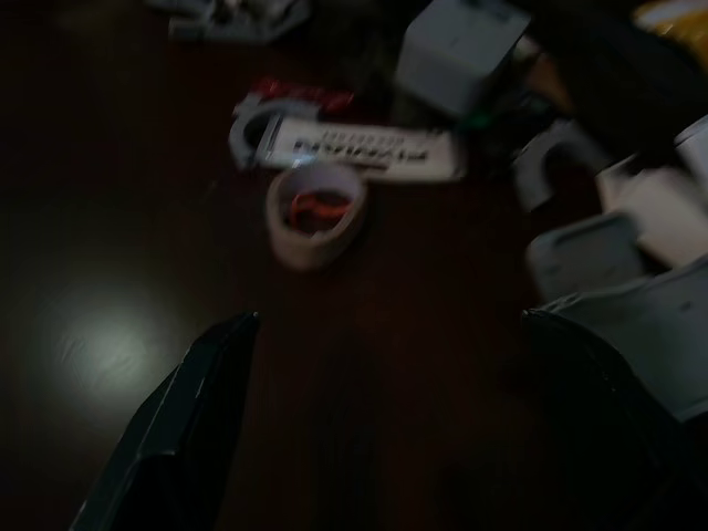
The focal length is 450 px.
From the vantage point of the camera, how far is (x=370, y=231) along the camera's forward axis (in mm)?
204

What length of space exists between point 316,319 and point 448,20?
0.163 meters

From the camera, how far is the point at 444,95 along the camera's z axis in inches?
8.83

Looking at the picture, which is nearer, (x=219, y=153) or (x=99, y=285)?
(x=99, y=285)

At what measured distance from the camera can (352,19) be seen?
26.3 cm

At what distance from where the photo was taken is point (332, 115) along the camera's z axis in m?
0.269

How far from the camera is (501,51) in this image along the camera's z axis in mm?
215

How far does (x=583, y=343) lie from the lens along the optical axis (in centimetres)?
8.8

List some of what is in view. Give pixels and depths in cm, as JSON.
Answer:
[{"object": "tape roll", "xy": [315, 214], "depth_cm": 20.9}]

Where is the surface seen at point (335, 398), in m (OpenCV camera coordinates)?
(-0.007, 0.046, 0.147)

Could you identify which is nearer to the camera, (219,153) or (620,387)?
(620,387)

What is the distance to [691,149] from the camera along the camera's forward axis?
17.5cm

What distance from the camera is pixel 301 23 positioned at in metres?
0.330

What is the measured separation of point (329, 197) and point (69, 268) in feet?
0.373

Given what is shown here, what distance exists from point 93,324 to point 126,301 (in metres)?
0.014

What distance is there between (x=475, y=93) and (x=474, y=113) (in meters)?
0.014

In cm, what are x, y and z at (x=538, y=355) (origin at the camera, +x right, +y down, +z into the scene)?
(4.3, 2.2, 10.6)

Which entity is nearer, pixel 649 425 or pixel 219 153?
pixel 649 425
